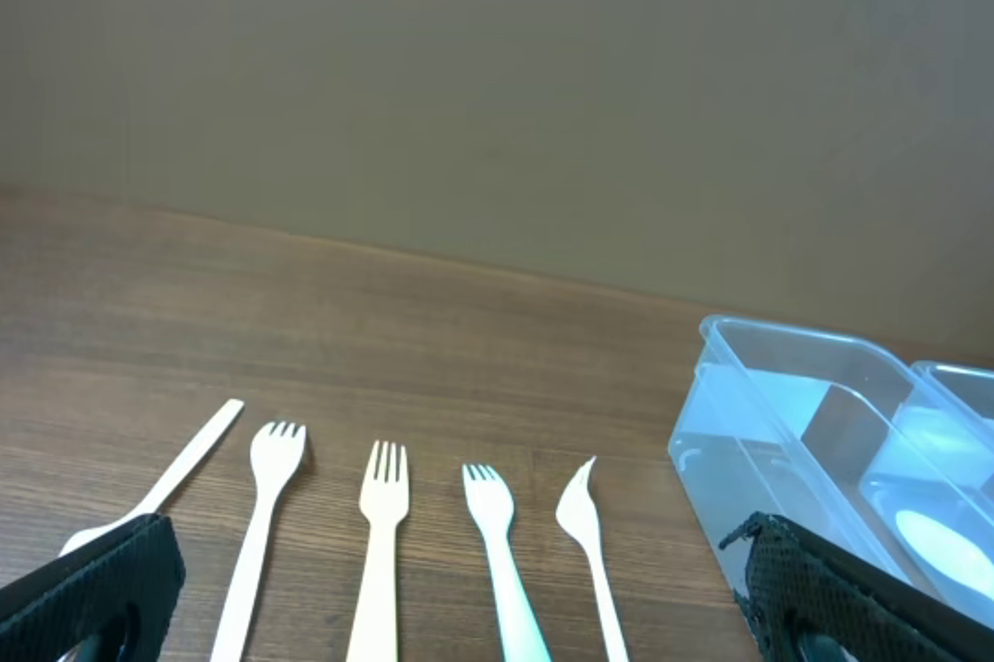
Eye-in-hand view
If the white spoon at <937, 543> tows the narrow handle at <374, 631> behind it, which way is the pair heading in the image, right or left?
right
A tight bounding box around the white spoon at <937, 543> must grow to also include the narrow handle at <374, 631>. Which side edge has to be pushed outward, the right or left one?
left
